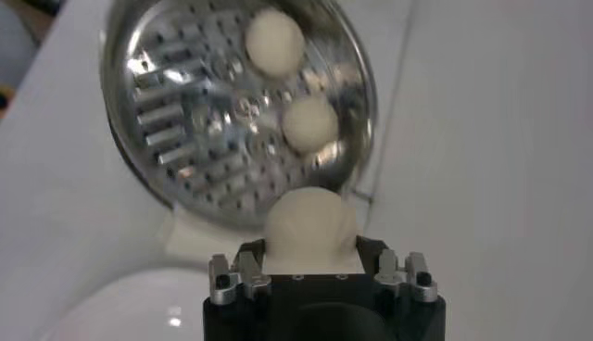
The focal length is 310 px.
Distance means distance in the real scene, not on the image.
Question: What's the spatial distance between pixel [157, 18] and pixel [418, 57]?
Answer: 561 millimeters

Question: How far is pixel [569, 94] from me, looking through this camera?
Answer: 412 millimeters

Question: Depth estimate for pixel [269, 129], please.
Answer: 391 millimeters

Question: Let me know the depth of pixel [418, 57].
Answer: 686 millimeters

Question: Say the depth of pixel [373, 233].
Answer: 619 millimeters

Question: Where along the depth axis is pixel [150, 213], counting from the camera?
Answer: 451 millimeters

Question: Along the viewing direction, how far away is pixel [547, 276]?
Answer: 366 millimeters

